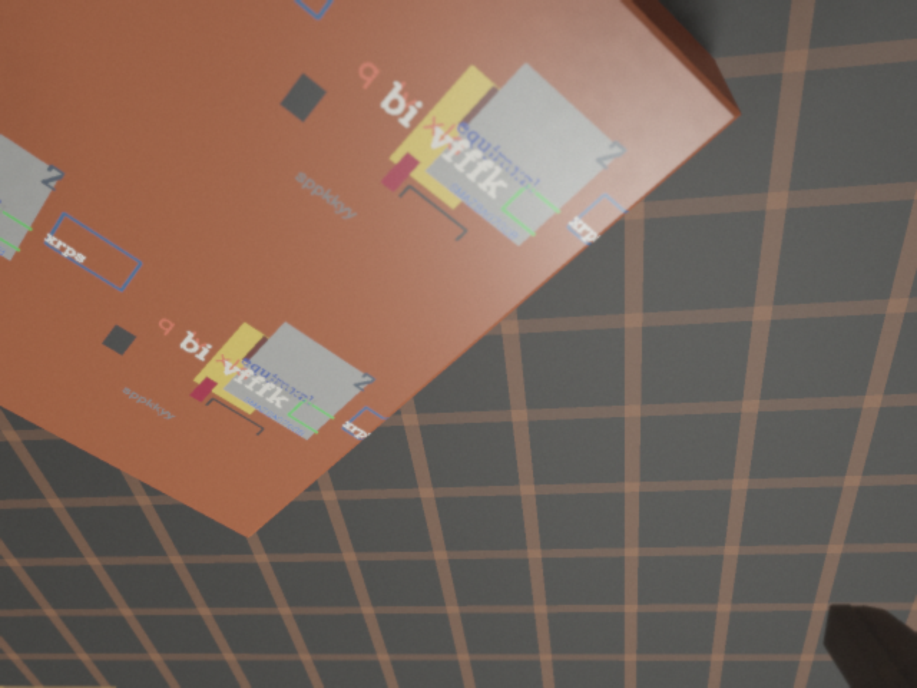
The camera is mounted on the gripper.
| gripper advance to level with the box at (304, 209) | 48 millimetres |
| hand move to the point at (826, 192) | 71 millimetres to the right; 36 millimetres up; 64 millimetres forward |
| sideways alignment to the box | 13 millimetres to the left |
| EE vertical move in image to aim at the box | up |
